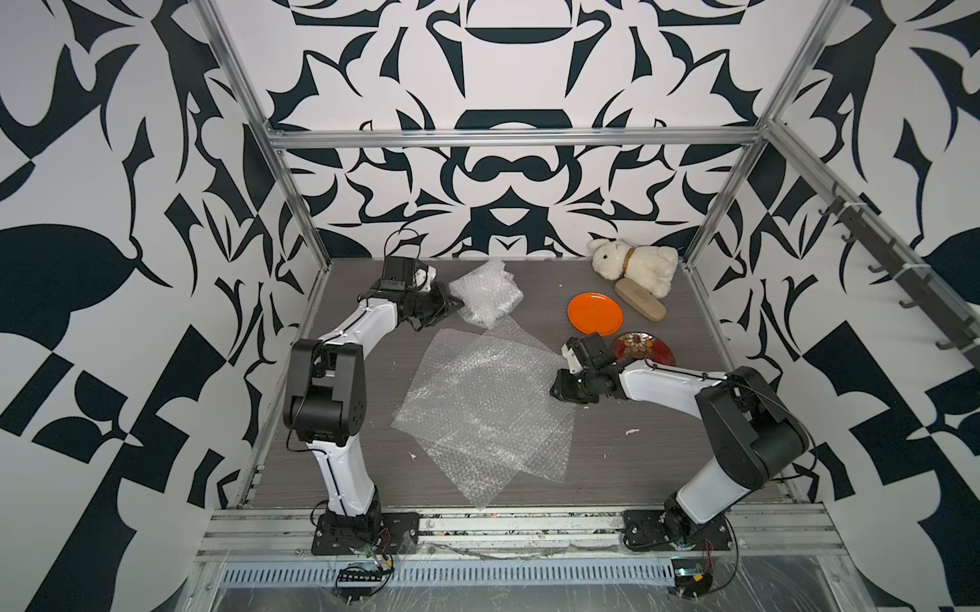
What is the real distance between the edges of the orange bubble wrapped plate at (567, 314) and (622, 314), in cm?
15.3
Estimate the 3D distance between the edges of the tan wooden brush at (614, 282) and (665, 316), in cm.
16.9
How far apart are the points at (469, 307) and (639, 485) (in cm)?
58.9
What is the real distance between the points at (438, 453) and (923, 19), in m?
1.137
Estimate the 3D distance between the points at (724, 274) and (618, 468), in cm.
65.2
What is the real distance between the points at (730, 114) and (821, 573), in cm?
97.7
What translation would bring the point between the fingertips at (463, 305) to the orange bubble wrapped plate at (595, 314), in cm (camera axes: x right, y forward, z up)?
36.3, 14.4, -2.7
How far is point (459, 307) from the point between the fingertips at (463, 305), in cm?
2.6
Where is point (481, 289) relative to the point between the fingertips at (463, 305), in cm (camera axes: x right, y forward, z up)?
4.4, -1.4, 3.8
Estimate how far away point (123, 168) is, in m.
0.589
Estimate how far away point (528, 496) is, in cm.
80.7
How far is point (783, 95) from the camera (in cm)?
85.7
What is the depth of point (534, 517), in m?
0.787
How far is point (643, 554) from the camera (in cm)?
73.4
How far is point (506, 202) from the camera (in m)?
1.113
